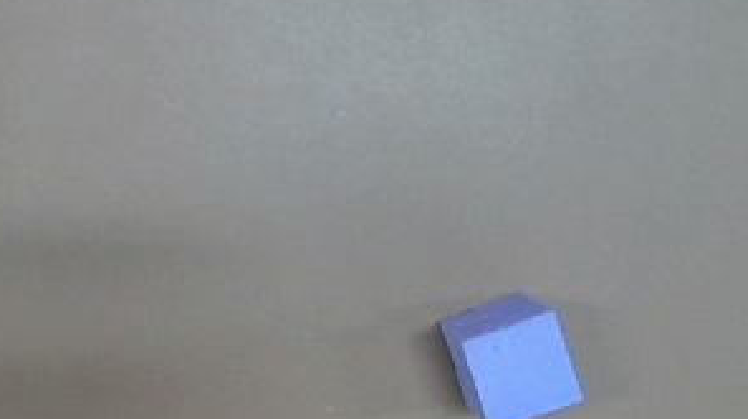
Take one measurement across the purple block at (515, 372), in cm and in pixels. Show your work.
True span ≈ 7.3 cm
Edges: (492, 303), (531, 418)
Span in pixels = √((531 − 492)² + (418 − 303)²) = 121 px
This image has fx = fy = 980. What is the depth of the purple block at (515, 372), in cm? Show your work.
Distance = focal length × true span / span in pixels = 980 × 7.3 / 121 = 59.1 cm
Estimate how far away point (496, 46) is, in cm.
60.7
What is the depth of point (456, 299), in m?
0.629
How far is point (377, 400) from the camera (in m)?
0.638
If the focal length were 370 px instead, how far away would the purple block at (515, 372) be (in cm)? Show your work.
Distance = focal length × true span / span in pixels = 370 × 7.3 / 121 = 22.3 cm
